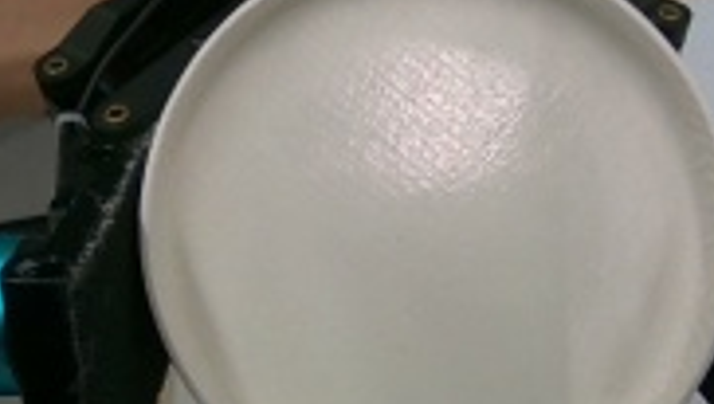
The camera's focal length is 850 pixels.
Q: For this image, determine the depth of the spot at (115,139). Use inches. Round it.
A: 7 inches.
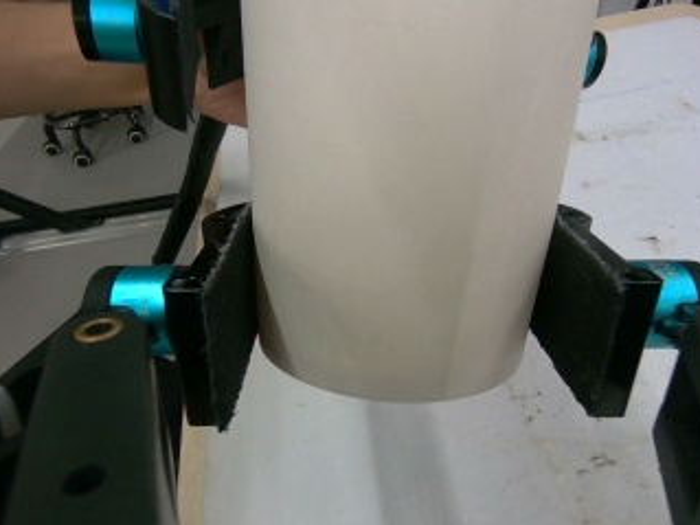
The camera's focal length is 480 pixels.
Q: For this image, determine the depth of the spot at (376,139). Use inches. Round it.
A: 3 inches.
